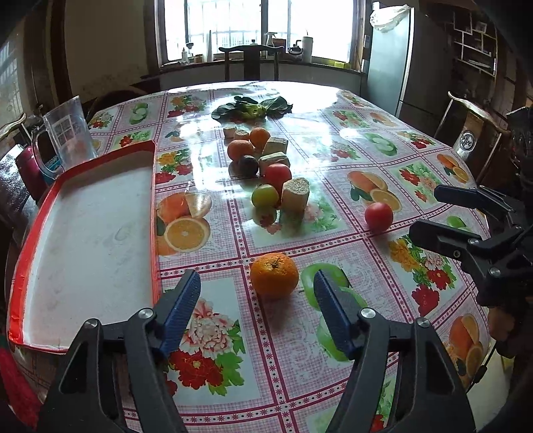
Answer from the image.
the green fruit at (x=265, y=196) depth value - 20.5 cm
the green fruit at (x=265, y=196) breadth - 2.7 cm
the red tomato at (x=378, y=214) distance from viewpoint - 18.4 cm
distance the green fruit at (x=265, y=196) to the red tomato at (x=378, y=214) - 11.9 cm
